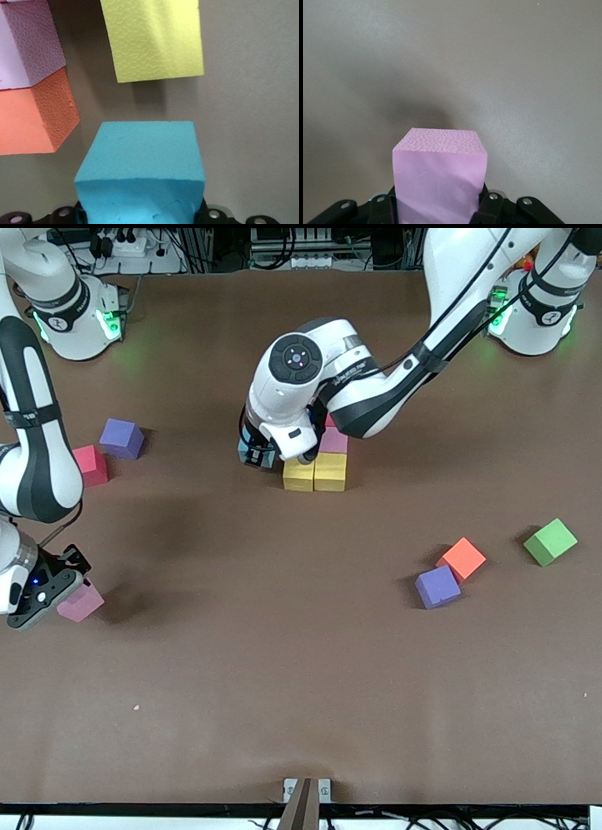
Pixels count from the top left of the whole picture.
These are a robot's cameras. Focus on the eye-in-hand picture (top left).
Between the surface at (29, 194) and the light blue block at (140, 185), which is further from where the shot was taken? The surface at (29, 194)
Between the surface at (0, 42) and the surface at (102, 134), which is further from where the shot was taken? The surface at (0, 42)
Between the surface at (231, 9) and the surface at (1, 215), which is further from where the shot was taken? The surface at (1, 215)
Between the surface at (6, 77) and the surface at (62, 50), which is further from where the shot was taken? The surface at (62, 50)
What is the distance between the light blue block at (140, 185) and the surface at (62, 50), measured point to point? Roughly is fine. 17 cm
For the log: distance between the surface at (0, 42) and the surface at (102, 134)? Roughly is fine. 10 cm
